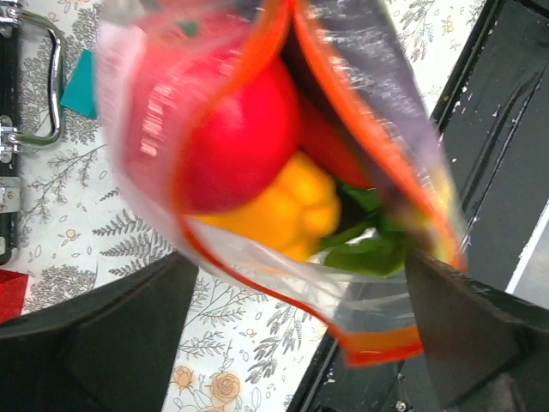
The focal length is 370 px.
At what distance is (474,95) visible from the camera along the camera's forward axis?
321 millimetres

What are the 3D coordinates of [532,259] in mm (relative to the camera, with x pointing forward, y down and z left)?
(326, 51, -243)

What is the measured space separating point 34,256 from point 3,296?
0.128 ft

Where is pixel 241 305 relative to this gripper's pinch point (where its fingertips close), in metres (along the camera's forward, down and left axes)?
(0.187, 0.069, 0.040)

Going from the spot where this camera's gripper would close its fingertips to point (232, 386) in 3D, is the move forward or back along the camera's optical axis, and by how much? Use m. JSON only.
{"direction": "forward", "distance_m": 0.190}

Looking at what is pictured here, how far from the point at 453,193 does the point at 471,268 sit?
71mm

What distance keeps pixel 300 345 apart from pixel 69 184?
9.81 inches

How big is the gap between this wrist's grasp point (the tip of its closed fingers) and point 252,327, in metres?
0.210

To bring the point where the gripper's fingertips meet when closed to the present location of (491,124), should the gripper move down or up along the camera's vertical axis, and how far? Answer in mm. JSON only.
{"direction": "up", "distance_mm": 96}

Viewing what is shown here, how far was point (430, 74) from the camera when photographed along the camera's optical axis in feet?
1.058

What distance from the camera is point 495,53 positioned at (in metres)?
0.318

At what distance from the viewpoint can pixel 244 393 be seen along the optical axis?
0.340 meters

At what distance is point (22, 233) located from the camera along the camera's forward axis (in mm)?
336

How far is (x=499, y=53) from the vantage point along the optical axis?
31.8 cm

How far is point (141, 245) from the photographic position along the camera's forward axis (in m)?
0.335

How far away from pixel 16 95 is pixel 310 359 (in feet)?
1.110

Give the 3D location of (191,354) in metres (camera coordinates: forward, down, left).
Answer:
(0.089, 0.035, 0.020)

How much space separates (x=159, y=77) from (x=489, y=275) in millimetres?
334

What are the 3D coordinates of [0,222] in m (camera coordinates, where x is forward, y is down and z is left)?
(0.306, 0.013, 0.214)

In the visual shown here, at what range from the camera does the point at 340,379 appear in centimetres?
33.6

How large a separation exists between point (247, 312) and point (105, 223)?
14.7cm

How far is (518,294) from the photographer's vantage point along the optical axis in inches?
12.88
